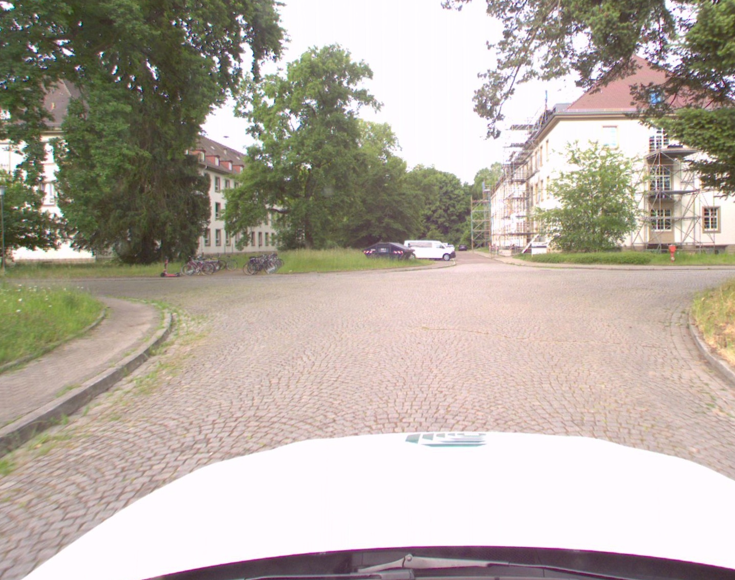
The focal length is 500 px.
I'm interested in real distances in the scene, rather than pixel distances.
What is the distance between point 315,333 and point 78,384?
11.6ft

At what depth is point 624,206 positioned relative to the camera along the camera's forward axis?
3156cm

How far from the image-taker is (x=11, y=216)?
3542 centimetres

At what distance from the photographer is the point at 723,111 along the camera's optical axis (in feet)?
23.0

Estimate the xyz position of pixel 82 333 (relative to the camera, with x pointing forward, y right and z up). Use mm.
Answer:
(9657, -4883, -698)

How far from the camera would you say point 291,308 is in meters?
12.9

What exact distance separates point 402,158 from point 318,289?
195 ft

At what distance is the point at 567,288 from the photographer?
618 inches

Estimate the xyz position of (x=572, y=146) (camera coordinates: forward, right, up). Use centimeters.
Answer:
(3862, 1722, 1180)

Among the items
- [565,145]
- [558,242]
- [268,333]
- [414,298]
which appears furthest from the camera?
[565,145]

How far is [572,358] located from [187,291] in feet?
55.0

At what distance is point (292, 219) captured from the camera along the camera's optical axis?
55.3 meters

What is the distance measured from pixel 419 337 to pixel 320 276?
17.5 meters

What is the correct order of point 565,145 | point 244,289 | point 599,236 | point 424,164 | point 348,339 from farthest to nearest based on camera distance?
point 424,164 > point 565,145 > point 599,236 > point 244,289 > point 348,339

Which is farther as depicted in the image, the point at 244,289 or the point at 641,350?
the point at 244,289

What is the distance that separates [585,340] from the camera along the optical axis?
7384 millimetres

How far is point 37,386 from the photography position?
6376 mm

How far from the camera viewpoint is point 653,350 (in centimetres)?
656

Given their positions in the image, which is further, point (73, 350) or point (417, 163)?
point (417, 163)

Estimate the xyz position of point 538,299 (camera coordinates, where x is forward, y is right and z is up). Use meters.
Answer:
(12.74, 4.59, -0.25)

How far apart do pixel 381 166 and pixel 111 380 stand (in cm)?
6910

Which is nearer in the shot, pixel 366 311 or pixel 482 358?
pixel 482 358

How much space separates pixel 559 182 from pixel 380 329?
35960mm
